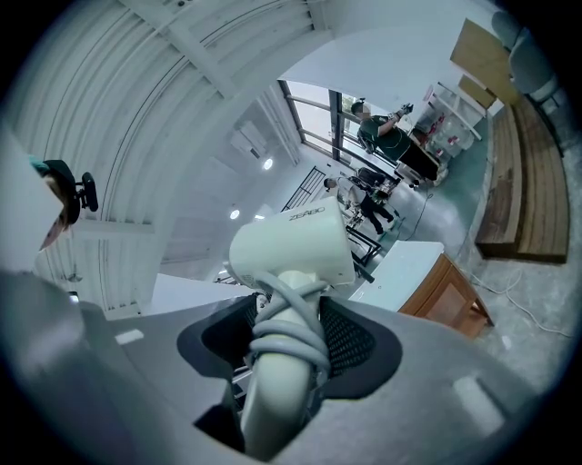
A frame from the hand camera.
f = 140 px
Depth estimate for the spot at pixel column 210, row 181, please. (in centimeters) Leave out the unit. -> 473.5
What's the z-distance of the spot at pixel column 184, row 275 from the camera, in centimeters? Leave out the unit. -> 662.6
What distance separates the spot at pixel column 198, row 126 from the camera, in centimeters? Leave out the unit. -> 104.6
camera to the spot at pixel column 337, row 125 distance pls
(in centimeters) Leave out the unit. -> 329.5
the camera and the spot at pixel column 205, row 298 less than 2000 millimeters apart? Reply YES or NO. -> NO.
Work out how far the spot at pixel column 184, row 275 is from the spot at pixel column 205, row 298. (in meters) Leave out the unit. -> 5.034
